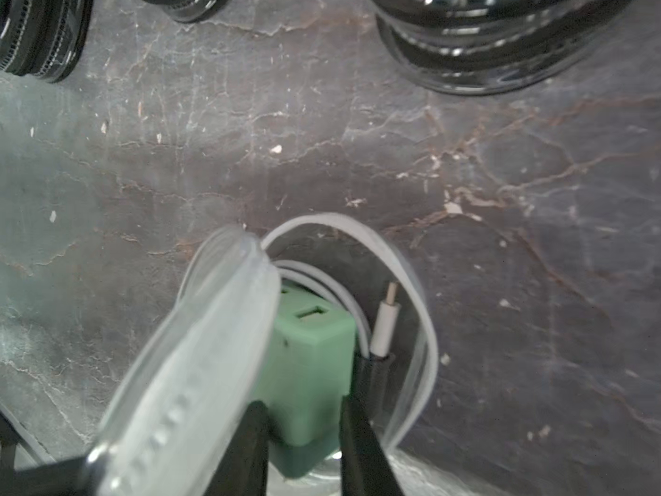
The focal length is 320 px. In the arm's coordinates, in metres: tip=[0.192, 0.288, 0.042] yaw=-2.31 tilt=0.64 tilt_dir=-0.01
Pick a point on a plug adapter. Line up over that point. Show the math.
Plug adapter: pixel (308, 358)
Where the gripper would land: (301, 426)
Error right in the image: about 0.004 m
Error up in the image: about 0.021 m
Image right, in the arm's axes = (cos(yaw), sin(yaw)) = (cos(-2.31), sin(-2.31)) = (-0.674, -0.739)
Image up, in the arm's axes = (-sin(yaw), cos(yaw)) = (0.739, -0.674)
Move = error right * image right + error up * image up = 0.004 * (-0.674, -0.739) + 0.021 * (0.739, -0.674) = (0.013, -0.017) m
New position = tip + move = (0.192, 0.288) + (0.013, -0.017) = (0.205, 0.271) m
Distance to move = sqrt(0.013^2 + (-0.017)^2) = 0.021 m
Lined up to begin with (within 0.02 m)? 0.021 >= 0.02, so no
